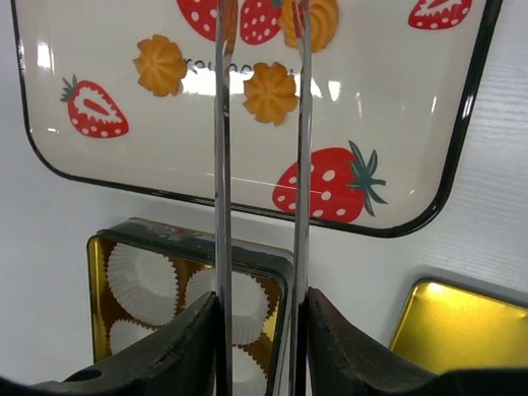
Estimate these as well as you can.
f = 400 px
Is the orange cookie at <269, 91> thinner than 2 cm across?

nope

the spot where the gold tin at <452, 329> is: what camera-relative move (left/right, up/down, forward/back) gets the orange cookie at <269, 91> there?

right by 14.8 cm, down by 18.2 cm and forward by 2.7 cm

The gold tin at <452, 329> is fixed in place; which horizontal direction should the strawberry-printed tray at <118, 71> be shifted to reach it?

right

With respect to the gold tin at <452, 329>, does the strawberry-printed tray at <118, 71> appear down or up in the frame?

up

